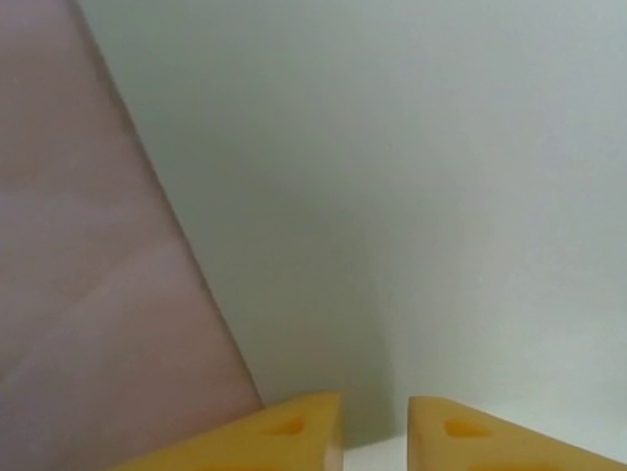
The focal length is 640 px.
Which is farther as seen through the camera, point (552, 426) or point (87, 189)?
point (552, 426)

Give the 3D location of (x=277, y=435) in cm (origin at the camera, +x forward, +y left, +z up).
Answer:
(7.9, 0.4, -2.4)

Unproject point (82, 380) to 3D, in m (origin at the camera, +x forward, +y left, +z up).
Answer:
(0.082, 0.028, -0.017)

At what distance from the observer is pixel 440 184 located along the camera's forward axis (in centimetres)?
9.4

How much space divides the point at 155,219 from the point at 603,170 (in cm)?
7.5

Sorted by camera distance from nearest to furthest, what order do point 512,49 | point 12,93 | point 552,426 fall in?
point 12,93 → point 512,49 → point 552,426

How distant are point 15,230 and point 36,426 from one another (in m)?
0.025

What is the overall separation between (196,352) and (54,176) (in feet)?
0.095

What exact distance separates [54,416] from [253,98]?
4.5cm

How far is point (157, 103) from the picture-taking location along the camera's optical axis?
7.5 centimetres

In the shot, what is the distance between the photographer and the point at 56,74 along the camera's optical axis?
0.070 m

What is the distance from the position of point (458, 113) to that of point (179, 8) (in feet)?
0.137

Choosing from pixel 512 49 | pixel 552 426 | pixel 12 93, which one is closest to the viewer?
pixel 12 93

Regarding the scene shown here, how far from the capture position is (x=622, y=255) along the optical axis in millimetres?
114

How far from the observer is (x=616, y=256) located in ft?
0.372

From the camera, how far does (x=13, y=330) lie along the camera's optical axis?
77 mm

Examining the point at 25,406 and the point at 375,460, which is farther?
the point at 375,460

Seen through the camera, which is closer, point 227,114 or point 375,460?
point 227,114

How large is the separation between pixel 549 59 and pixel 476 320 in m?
0.043

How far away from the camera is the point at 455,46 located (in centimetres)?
8.8

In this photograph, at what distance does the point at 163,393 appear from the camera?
0.087 metres

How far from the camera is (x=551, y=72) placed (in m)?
0.096

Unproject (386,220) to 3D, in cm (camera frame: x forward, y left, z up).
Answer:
(9.2, -1.1, 0.2)
